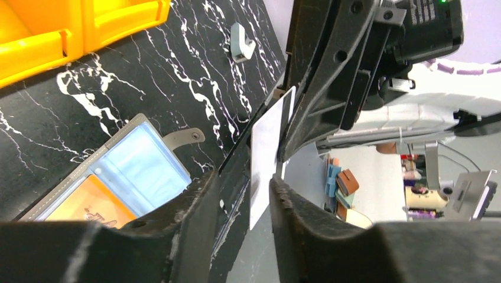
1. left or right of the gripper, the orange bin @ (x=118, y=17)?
Left
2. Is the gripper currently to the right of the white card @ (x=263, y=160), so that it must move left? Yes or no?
No
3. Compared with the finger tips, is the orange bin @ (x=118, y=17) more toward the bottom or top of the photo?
Top
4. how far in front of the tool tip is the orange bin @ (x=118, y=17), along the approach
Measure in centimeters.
~15.6 cm
